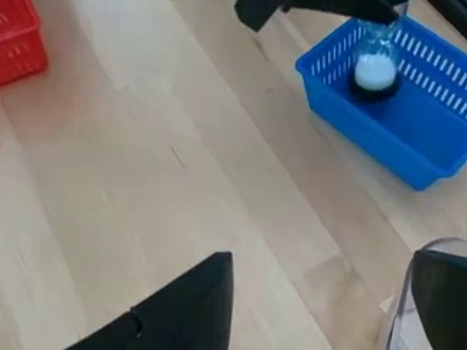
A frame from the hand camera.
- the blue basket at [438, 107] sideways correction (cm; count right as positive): 13.0
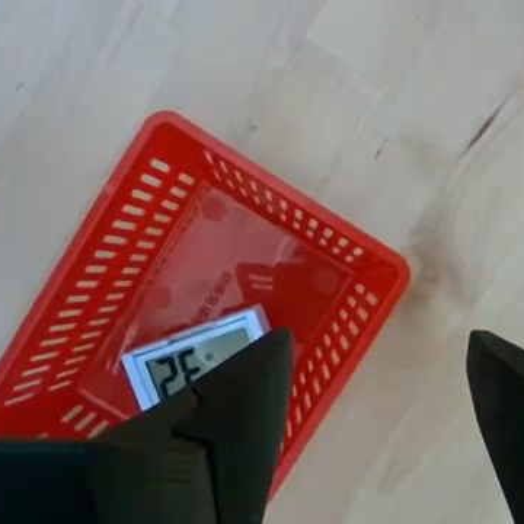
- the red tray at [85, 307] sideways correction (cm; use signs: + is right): -11.5
